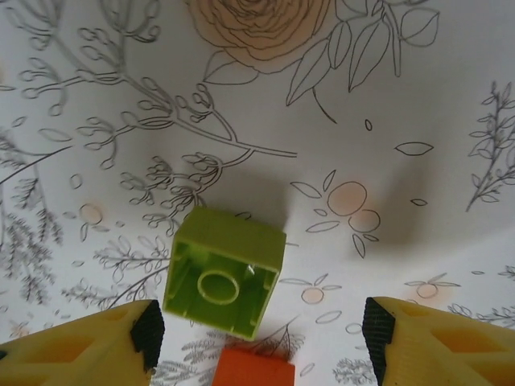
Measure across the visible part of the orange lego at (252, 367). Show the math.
True size ≈ 3.2 cm
Endpoints: (217, 367), (294, 367)
Size in the image = 294 - 217 = 77 px
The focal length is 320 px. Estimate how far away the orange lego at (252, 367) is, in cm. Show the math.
Distance = focal length · true size / size in the image = 320 · 3.2 / 77 = 13.3 cm
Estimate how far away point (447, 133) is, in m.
0.086
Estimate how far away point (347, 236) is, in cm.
10.5
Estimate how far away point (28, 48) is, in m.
0.094
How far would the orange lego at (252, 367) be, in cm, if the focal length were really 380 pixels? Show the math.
Distance = focal length · true size / size in the image = 380 · 3.2 / 77 = 15.8 cm
